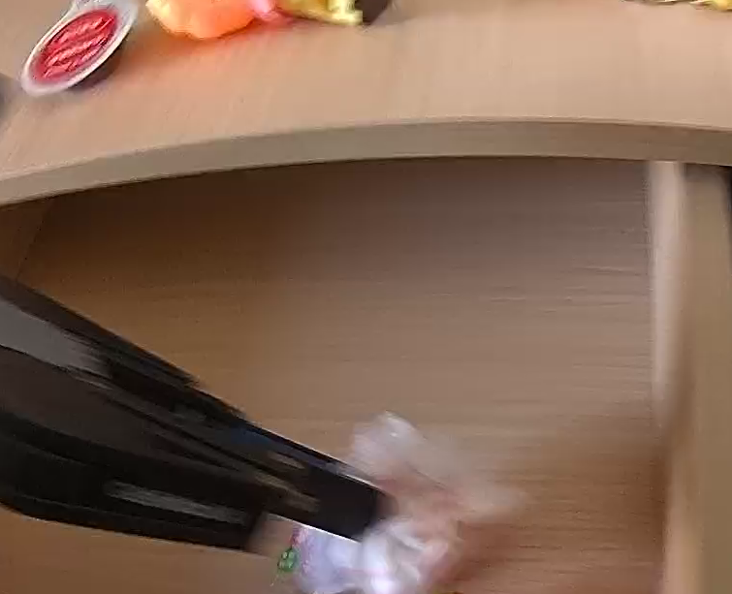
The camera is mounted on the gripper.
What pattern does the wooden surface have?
fine wood grain

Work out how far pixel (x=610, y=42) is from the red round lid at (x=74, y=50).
around 256 millimetres

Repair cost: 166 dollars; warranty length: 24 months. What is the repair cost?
The repair cost is 166 dollars.

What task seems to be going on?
moving a crumpled plastic wrapper

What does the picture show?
A black gripper is at a crumpled, clear-and-white plastic item in a light wooden compartment, with a red-topped container and other colourful items on the surface above.

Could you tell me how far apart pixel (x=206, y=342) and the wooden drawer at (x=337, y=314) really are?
around 71 millimetres

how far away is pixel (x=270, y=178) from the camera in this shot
around 430 millimetres

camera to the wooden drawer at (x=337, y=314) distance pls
around 367 millimetres

